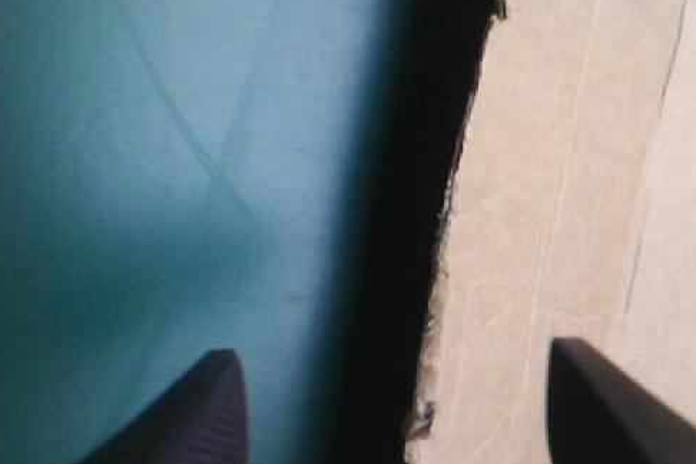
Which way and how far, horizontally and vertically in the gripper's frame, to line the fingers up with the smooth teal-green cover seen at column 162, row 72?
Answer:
left by 0.054 metres; up by 0.043 metres
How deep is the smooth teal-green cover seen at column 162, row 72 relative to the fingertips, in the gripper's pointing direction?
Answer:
0.066 metres
